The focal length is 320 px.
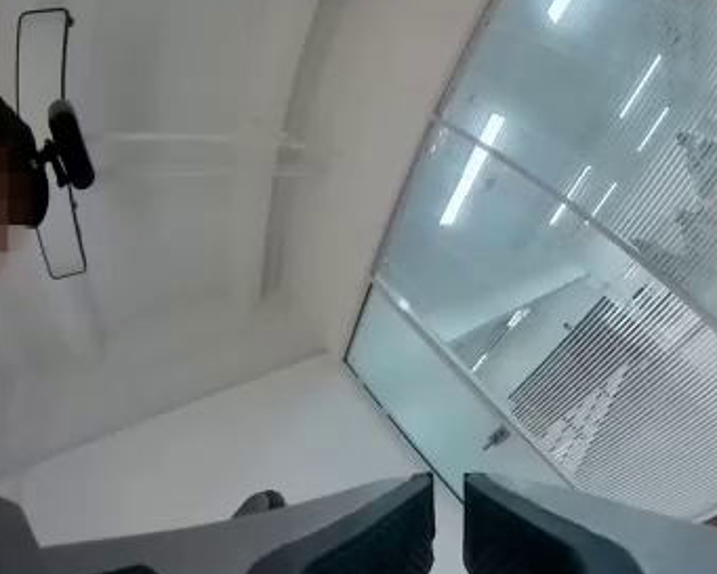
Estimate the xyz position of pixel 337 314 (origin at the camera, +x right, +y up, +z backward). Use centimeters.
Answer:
(-17.1, -21.5, -256.9)

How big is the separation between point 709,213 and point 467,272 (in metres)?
1.10

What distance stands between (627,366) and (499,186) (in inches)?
38.83

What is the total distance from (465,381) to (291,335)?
5.967ft

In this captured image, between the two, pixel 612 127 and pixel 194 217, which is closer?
pixel 612 127

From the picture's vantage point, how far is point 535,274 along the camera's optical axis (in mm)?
1262

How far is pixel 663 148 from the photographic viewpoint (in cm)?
74.8

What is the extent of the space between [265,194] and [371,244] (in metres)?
1.07

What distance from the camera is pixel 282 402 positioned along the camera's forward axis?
97.69 inches

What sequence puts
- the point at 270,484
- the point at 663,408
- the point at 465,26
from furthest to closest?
the point at 270,484, the point at 465,26, the point at 663,408

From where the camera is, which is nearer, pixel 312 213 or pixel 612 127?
pixel 612 127

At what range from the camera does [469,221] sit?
1.49 metres

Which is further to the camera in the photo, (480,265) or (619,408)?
(480,265)

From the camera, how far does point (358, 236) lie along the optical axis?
85.33 inches

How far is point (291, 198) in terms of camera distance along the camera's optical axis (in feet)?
9.00

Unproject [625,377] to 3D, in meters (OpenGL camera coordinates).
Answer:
(1.091, -0.370, -0.984)

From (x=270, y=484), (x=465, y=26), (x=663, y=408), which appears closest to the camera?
(x=663, y=408)

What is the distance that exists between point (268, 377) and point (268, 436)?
0.52 meters

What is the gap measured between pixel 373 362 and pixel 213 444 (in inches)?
53.64

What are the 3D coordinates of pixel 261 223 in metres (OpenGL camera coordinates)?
(-0.819, 0.528, -2.731)

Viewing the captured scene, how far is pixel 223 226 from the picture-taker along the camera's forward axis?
8.374 ft

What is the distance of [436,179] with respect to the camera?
5.253 feet

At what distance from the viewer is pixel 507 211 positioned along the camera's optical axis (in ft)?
4.31
